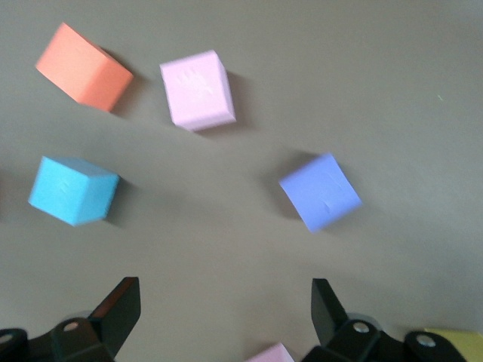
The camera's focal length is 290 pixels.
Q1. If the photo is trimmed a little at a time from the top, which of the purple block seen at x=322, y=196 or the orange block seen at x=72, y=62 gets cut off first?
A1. The orange block

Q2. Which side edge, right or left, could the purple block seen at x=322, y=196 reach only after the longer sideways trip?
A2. Left

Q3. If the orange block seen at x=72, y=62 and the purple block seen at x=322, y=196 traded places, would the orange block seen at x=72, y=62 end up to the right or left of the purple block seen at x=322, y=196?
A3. Right

